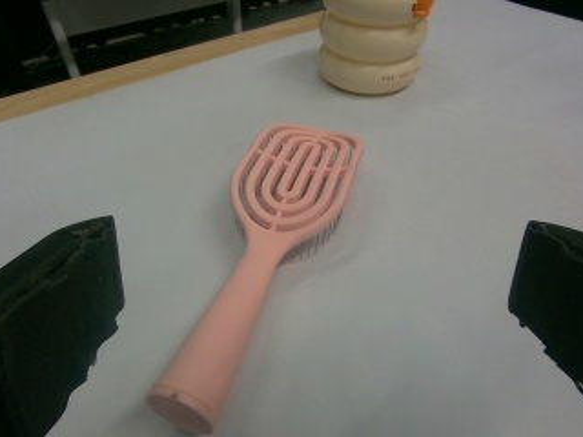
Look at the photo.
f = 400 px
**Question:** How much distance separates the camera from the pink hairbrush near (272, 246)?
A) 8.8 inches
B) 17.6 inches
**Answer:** A

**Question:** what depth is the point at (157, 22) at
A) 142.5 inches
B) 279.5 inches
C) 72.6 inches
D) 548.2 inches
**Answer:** C

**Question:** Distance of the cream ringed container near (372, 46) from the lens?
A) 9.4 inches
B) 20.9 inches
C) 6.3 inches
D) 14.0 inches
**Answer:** D

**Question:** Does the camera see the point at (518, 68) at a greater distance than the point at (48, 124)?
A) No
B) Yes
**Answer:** B

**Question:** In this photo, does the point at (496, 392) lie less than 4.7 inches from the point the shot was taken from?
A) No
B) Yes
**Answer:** A

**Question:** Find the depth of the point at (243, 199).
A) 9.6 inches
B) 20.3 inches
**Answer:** A

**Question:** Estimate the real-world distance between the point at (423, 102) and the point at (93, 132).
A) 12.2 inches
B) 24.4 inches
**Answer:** A

